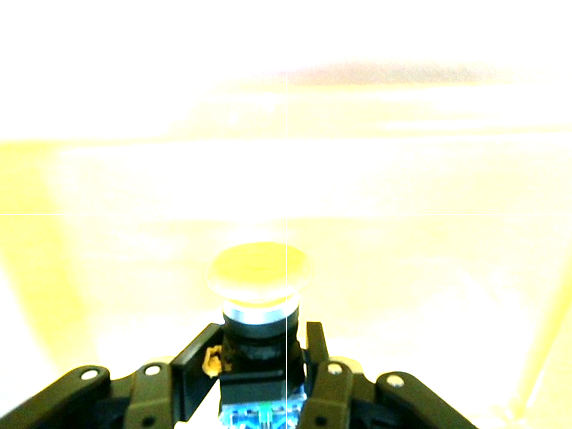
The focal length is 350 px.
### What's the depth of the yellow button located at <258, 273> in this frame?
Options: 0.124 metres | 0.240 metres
0.124 metres

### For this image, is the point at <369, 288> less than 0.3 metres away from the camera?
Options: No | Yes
Yes

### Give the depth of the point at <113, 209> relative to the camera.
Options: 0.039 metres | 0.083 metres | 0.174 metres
0.174 metres

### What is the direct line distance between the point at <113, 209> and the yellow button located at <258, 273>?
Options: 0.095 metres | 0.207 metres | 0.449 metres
0.095 metres

